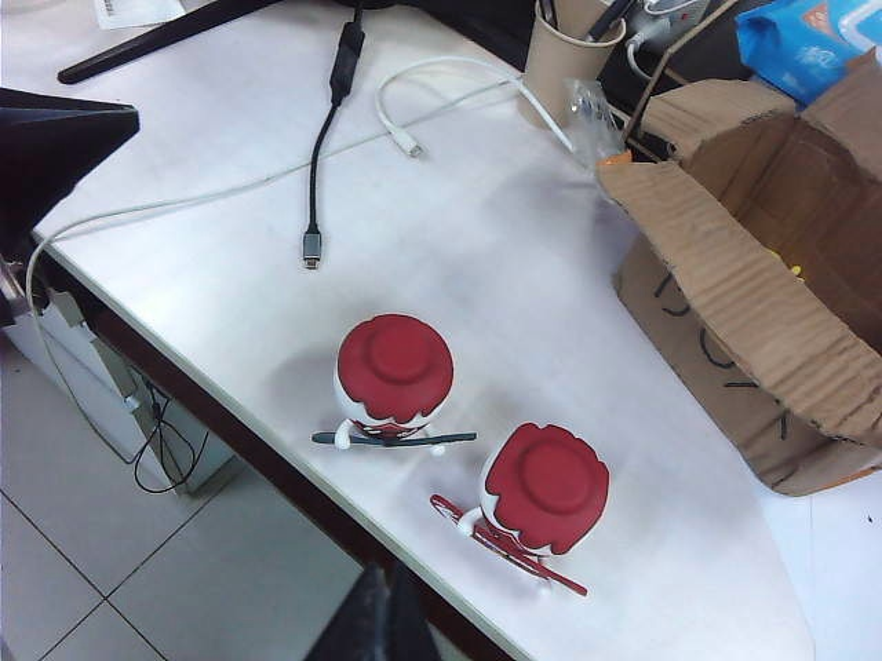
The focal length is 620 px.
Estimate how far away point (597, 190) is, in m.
0.54
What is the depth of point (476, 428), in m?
0.40
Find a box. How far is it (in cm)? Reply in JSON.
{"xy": [769, 347], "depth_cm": 30.7}
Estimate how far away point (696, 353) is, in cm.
42.6
